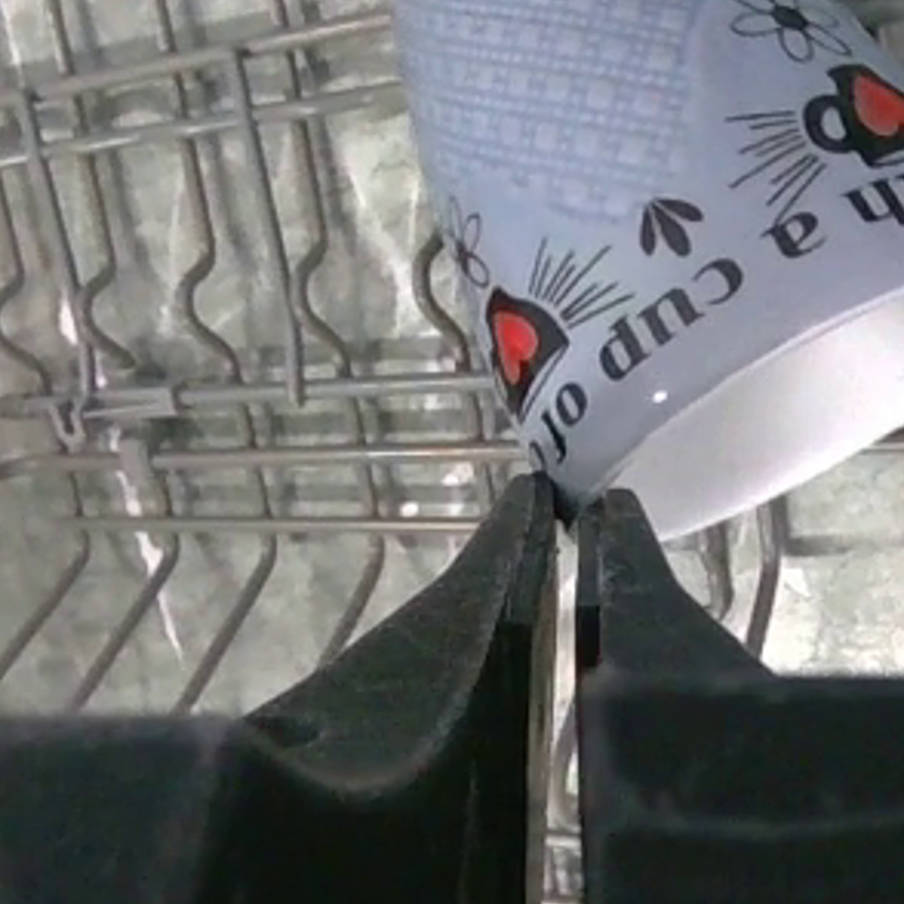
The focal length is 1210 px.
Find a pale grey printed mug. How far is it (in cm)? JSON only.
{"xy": [696, 158], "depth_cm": 13.7}
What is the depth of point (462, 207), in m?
0.154
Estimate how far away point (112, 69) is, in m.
0.258
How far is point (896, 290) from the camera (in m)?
0.127
